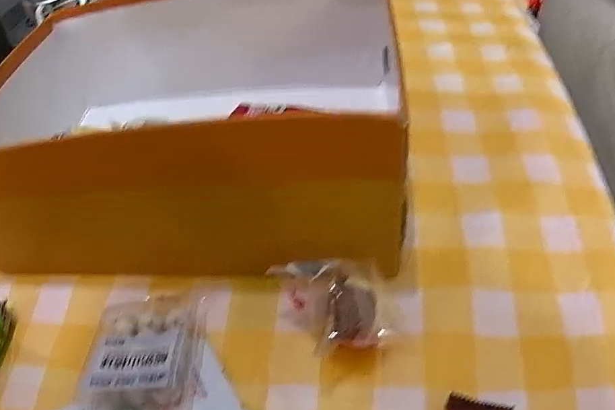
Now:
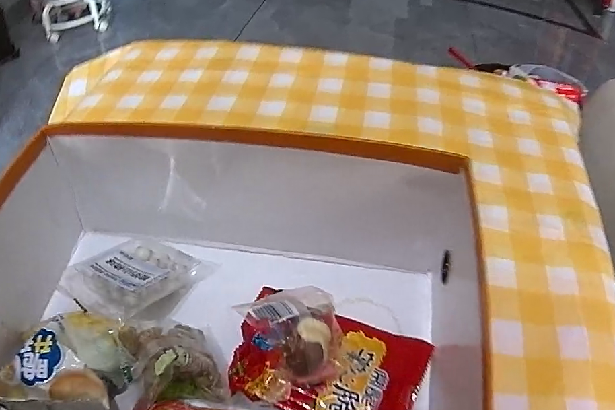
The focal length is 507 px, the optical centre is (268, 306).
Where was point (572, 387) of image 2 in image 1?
[529, 151]
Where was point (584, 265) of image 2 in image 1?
[529, 76]
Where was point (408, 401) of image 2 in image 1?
hidden
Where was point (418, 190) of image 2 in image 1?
[351, 5]
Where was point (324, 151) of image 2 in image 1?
out of view
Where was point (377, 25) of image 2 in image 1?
out of view
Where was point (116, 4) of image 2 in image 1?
out of view
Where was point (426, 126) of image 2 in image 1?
hidden
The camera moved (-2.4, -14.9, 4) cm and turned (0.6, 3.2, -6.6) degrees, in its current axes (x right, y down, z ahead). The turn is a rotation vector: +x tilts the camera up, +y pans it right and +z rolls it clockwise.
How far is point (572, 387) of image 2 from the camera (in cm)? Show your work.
Match in image 1: (529, 151)
Lens distortion: too large to triangulate
Estimated depth ≈ 30.8 cm
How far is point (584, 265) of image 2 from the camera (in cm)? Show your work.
Match in image 1: (529, 76)
Lens distortion: too large to triangulate
Estimated depth ≈ 37.2 cm
